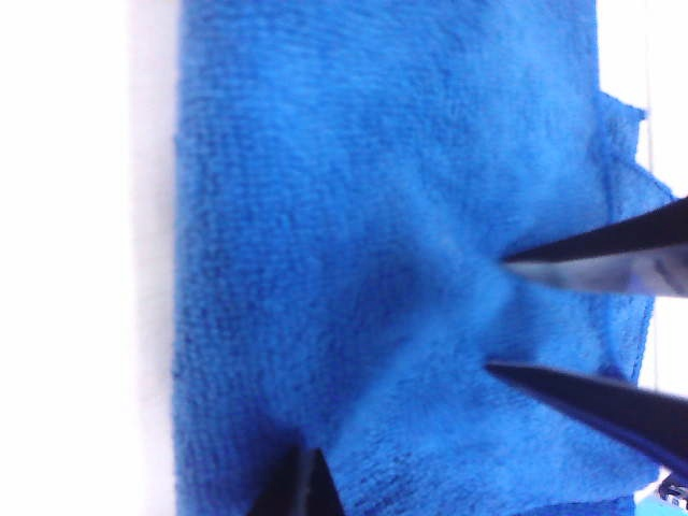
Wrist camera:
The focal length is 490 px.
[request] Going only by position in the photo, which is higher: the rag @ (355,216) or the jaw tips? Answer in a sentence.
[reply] In the photo, the rag @ (355,216) appears higher than the jaw tips.
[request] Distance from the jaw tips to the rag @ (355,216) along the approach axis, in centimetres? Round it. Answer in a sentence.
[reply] In the gripper's forward direction, the gap from the tips to the rag @ (355,216) measures 3 cm.
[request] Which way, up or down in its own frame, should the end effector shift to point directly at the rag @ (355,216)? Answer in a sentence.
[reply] For pointing at the rag @ (355,216), the required vertical shift in gripper coordinates is up.
